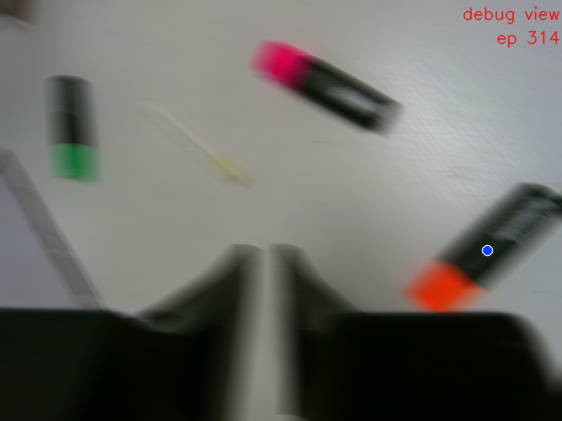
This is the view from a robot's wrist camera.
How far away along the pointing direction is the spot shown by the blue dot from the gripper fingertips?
40 mm along the approach axis.
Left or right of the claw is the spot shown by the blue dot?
Right, judging by the image.
